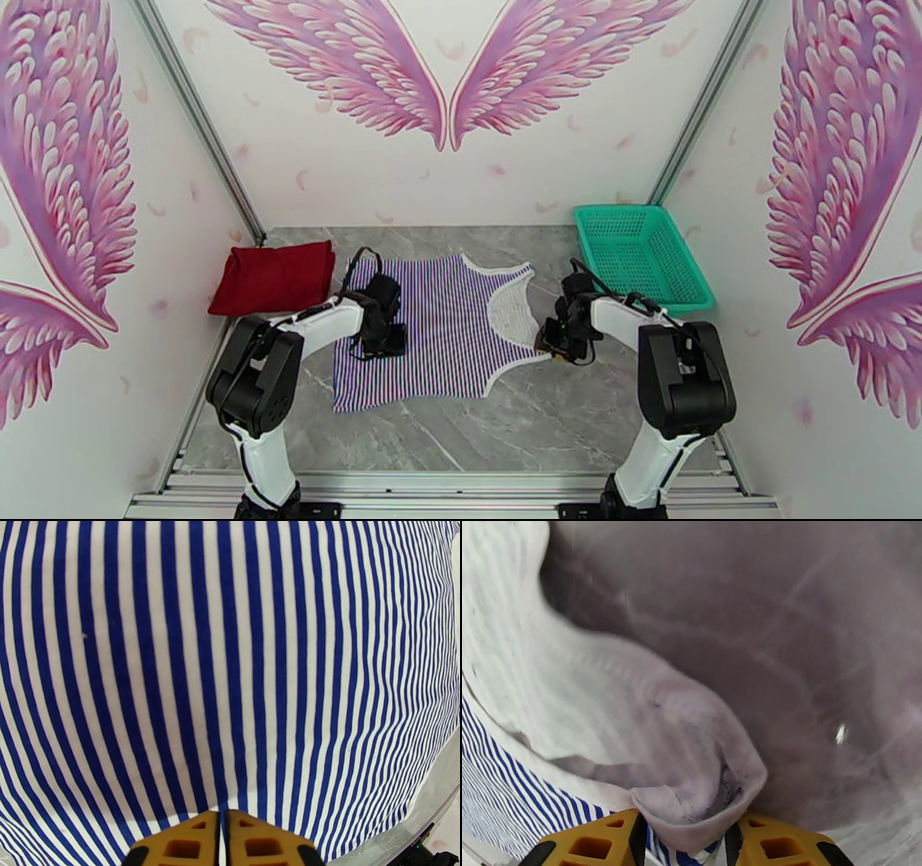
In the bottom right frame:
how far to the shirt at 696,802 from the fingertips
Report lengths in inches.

The shirt at 696,802 is 0.5 inches away.

